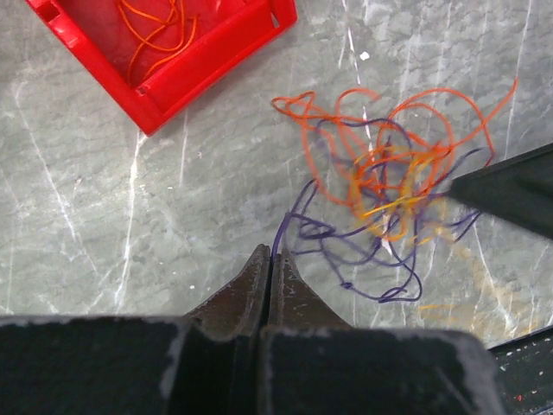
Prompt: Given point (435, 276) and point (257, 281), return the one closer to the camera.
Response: point (257, 281)

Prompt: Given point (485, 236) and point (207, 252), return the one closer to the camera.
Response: point (207, 252)

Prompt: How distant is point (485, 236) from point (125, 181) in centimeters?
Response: 28

